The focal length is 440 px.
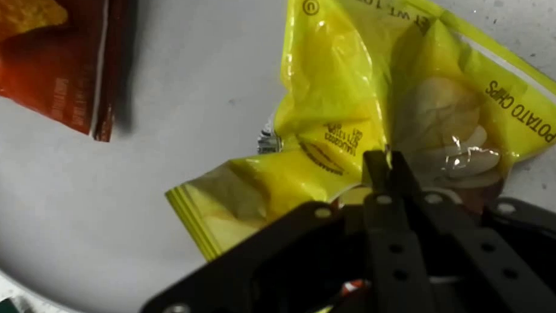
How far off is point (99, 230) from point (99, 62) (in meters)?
0.098

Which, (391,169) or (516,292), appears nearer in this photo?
(516,292)

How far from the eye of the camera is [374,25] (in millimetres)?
153

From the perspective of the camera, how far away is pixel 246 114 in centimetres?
23.8

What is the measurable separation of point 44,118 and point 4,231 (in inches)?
2.70

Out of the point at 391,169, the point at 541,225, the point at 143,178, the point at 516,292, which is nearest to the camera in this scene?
the point at 516,292

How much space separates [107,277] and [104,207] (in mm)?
40

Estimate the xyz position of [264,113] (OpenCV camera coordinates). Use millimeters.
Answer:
(-7, -24, 237)

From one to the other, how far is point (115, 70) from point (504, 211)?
0.640ft

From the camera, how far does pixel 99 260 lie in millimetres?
262

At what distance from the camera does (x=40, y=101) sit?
216 mm

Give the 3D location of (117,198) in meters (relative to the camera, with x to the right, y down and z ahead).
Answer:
(-0.090, 0.023, 0.256)

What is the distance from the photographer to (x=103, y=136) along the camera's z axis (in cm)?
23.3

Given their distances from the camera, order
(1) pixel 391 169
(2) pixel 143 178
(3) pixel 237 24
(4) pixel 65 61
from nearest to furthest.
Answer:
(1) pixel 391 169 → (4) pixel 65 61 → (3) pixel 237 24 → (2) pixel 143 178

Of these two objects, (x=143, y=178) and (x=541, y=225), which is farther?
(x=143, y=178)

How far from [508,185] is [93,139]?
0.231 meters

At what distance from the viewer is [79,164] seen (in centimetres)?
25.4

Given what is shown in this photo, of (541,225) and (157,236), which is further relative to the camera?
(157,236)

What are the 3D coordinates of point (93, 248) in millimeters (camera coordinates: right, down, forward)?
(-105, 52, 262)

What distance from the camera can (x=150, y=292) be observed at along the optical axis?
25.8 centimetres

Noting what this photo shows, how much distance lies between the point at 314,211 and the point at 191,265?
0.156 metres

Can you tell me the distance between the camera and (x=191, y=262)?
257mm

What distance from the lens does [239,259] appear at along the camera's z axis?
0.102m
